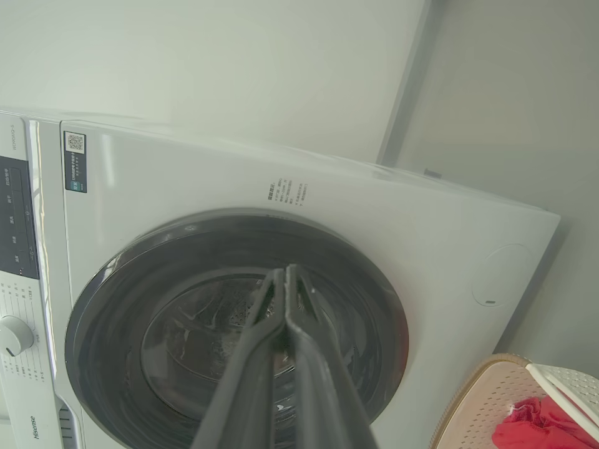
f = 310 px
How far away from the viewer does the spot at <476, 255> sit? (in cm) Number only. 43.0
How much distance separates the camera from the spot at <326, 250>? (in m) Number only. 0.361
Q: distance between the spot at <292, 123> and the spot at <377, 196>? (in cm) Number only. 53.0
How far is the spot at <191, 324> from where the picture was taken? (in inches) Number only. 18.5
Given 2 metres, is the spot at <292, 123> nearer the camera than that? yes
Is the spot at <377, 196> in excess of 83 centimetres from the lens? no
